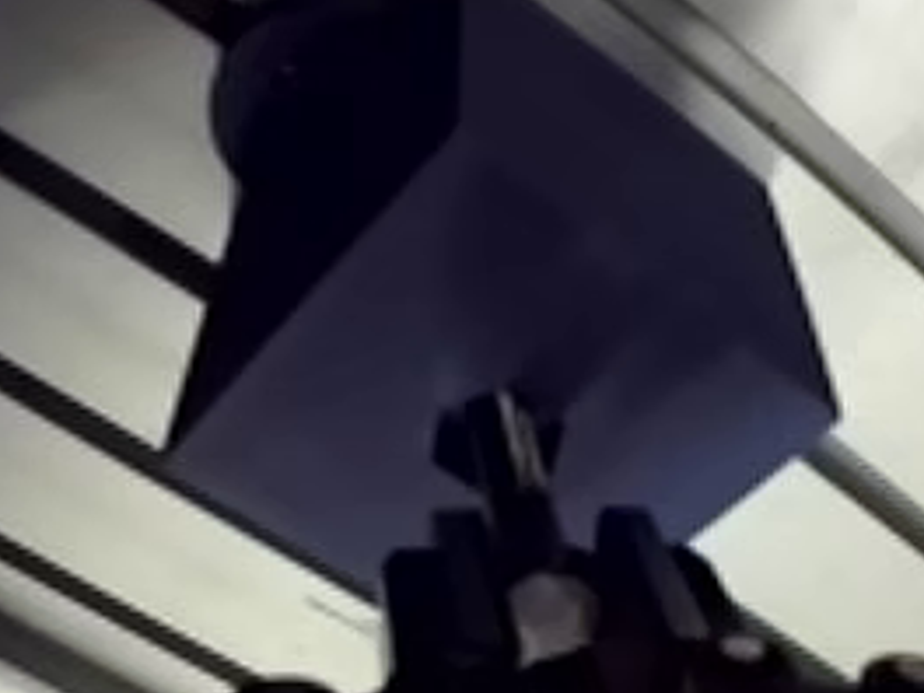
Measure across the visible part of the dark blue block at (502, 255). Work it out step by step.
Physical span ~ 9.6 cm
Edge pixels: (217, 287), (774, 225)
Span in the image = sqrt((774 - 217)**2 + (287 - 225)**2) = 560 px
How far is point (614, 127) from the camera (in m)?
0.20
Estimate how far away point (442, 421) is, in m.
0.20
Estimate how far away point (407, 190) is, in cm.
17.4
